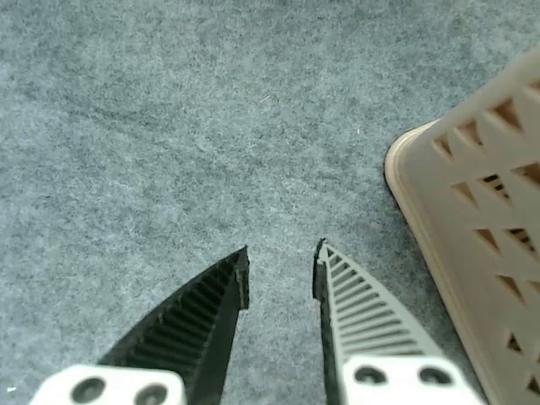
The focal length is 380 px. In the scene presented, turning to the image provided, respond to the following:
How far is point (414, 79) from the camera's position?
0.171 meters

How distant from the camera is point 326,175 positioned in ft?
0.546

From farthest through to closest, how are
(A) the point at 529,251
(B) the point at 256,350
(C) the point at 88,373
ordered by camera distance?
(B) the point at 256,350, (A) the point at 529,251, (C) the point at 88,373

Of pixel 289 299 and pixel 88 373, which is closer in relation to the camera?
pixel 88 373

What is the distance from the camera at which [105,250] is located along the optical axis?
0.163 m

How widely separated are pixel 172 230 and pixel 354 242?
7.8cm

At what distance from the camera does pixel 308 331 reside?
0.160m

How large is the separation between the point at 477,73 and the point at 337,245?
0.100m

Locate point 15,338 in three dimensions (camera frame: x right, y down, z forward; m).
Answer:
(-0.106, 0.057, 0.158)

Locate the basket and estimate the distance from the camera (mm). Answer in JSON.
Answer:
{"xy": [472, 229], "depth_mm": 121}

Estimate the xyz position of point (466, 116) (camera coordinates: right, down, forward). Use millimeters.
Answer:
(53, -23, 104)

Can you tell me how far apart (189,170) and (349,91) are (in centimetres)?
7.9

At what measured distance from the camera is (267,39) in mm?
173

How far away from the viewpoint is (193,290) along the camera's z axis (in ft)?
0.356

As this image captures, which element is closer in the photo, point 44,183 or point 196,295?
point 196,295

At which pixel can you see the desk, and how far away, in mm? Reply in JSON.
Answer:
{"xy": [170, 126], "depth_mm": 168}

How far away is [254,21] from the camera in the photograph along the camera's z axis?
0.173m

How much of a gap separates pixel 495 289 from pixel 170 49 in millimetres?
160

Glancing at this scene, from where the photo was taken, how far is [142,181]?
166 mm
